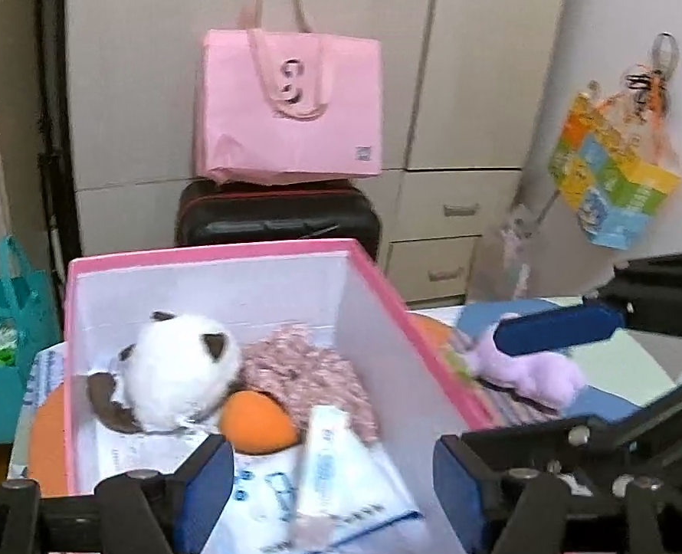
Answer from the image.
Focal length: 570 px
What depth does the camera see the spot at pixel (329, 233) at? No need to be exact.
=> 101 centimetres
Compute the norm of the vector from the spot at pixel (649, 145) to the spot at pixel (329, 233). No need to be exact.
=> 62 centimetres
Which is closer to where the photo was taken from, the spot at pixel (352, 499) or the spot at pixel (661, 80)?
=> The spot at pixel (352, 499)
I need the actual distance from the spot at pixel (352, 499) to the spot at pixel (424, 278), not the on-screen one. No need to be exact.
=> 118 centimetres
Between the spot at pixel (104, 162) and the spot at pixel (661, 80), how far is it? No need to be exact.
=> 108 centimetres
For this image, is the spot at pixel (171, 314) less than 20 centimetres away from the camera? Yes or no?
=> No
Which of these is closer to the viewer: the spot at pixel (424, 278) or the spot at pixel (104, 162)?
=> The spot at pixel (104, 162)
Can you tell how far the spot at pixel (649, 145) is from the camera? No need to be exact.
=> 93 centimetres
